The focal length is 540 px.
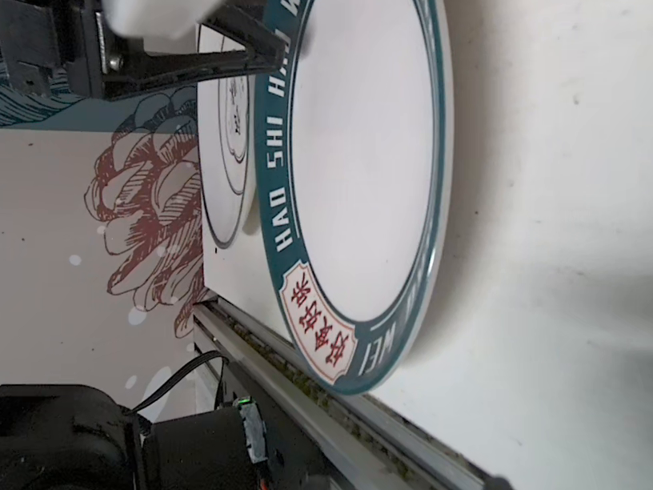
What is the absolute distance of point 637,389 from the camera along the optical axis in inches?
4.02

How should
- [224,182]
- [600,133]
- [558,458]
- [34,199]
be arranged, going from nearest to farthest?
[600,133], [558,458], [224,182], [34,199]

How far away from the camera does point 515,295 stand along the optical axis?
0.131 metres

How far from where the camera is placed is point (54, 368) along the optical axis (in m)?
0.619

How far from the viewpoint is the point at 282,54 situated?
9.21 inches

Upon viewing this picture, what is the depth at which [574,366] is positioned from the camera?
0.116m

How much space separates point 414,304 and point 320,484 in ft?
0.202

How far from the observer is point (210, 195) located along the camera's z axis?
17.61 inches

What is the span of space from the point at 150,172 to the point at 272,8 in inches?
16.31

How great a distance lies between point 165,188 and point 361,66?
483mm

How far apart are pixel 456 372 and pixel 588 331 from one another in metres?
0.055

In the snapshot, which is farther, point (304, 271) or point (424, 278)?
point (304, 271)

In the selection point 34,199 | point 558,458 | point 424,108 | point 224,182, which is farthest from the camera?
point 34,199

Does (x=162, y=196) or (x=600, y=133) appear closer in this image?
(x=600, y=133)

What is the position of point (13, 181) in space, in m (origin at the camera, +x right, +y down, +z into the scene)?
(-0.312, -0.064, 0.595)

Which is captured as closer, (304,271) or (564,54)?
(564,54)

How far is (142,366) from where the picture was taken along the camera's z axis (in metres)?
0.648

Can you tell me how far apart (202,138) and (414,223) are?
356mm

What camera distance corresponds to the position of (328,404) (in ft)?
1.028

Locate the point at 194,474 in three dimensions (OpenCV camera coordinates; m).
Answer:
(-0.070, 0.118, 0.326)

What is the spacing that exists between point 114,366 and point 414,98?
0.561 meters

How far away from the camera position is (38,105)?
59.8cm

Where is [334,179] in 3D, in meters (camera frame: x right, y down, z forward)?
(0.005, -0.027, 0.233)
